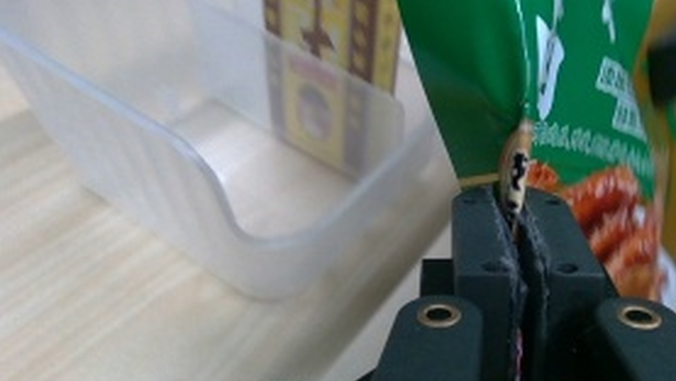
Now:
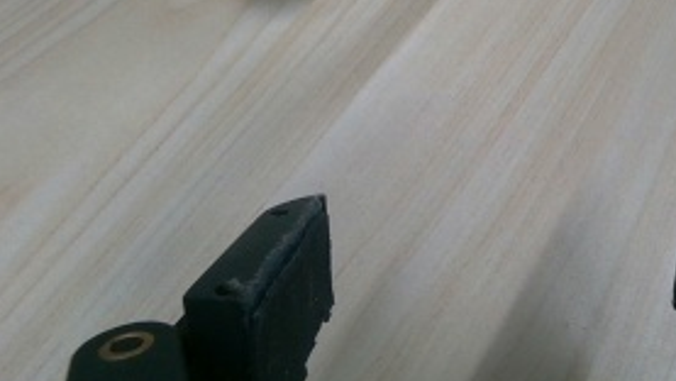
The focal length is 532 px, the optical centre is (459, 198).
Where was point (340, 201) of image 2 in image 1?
out of view
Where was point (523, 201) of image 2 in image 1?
out of view
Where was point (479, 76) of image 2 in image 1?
hidden
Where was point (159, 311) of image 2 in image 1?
out of view
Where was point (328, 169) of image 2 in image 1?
out of view
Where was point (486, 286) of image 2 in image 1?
out of view
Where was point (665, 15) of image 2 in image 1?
hidden
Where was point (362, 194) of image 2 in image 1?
out of view
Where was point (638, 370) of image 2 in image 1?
out of view
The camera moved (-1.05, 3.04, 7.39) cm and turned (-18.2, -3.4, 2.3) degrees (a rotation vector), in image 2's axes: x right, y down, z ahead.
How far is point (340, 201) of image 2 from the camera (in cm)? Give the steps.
Same point in image 1: out of view, so can't triangulate
Depth by eye ≈ 13.4 cm
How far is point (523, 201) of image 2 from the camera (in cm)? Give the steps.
Same point in image 1: out of view, so can't triangulate
Depth by eye ≈ 14.0 cm
